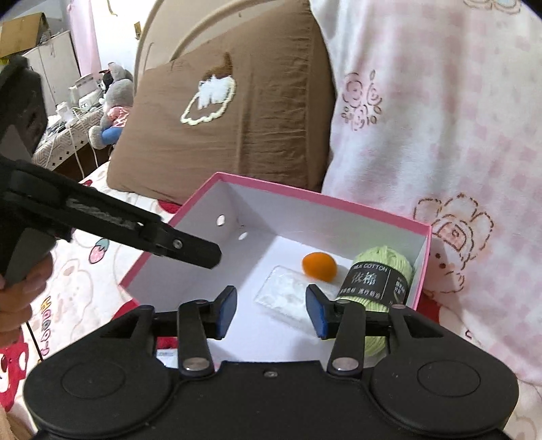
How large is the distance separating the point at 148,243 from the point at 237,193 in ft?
0.790

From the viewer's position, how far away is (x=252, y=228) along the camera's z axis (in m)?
0.404

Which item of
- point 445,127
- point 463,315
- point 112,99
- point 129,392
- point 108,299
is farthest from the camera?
point 112,99

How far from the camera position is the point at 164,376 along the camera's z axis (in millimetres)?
50

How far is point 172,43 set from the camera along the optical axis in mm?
498

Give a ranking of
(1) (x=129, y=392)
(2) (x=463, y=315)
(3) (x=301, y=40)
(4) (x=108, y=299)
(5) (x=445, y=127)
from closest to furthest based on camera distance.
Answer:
(1) (x=129, y=392)
(5) (x=445, y=127)
(2) (x=463, y=315)
(3) (x=301, y=40)
(4) (x=108, y=299)

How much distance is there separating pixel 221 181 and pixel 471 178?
12.25 inches

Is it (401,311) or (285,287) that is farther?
(285,287)

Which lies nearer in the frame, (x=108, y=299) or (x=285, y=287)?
(x=285, y=287)

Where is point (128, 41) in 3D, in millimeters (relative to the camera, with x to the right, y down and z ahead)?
(-657, -898, 770)

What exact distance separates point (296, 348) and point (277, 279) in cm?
8.7

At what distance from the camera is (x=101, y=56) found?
3.575ft

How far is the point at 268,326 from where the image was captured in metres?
0.298

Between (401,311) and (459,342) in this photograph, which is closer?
(459,342)

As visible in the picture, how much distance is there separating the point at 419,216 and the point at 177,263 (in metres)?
0.303

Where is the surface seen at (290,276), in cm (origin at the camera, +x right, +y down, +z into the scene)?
(2.5, 5.0, 30.5)

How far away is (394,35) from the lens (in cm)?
15.8

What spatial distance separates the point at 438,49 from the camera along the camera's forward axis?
140 mm

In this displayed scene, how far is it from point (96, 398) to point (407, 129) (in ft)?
0.917

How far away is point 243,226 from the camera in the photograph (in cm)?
41.1

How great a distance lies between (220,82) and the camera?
0.337 meters

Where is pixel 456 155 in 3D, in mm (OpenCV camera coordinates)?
(178, -76, 184)

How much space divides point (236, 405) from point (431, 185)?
0.255m
